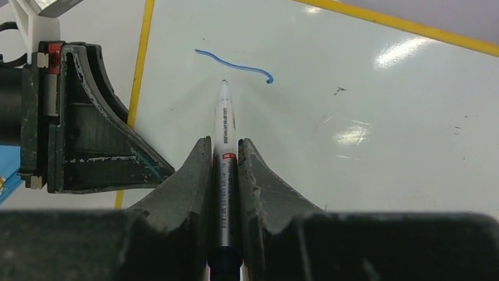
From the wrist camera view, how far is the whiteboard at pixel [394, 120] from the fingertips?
About 10.9 cm from the whiteboard at pixel [394, 120].
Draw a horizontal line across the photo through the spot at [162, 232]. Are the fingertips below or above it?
The fingertips appear above the spot at [162, 232] in the photo.
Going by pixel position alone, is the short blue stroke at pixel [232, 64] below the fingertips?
No.
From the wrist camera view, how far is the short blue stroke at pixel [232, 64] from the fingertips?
About 9.3 cm from the short blue stroke at pixel [232, 64].
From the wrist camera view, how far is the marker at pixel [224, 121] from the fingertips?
About 2.5 cm from the marker at pixel [224, 121].
